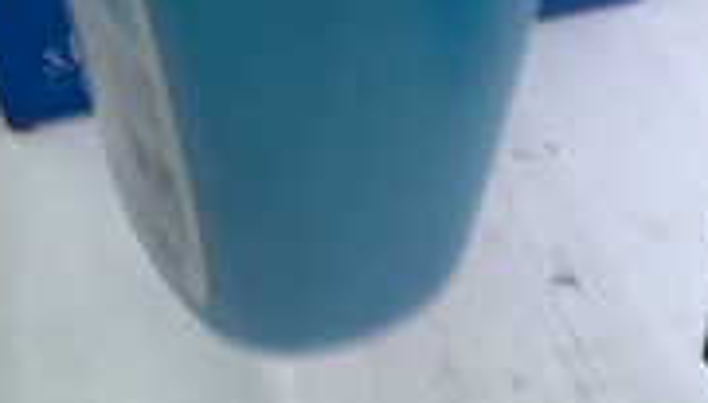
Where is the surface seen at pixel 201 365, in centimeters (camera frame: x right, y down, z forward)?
(-4.5, 4.7, 24.5)

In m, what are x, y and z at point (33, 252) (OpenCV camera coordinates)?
(-0.102, 0.017, 0.260)

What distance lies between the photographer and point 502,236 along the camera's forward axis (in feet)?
0.912

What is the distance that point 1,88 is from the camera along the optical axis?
0.267 metres

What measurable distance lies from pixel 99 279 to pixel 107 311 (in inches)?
0.45

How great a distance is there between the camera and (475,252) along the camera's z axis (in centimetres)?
27.4

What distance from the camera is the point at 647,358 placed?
0.259 metres

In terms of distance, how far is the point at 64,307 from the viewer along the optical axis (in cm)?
25.1

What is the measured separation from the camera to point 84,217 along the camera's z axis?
0.269m

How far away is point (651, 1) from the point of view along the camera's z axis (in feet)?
1.132

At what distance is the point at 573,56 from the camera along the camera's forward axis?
325 mm

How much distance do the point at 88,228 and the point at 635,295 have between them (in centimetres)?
16.8

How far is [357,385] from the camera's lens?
246mm

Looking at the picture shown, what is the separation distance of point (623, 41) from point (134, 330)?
0.681 ft

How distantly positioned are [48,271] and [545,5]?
7.97 inches

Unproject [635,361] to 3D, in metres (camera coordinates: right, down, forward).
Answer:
(0.077, 0.045, 0.258)
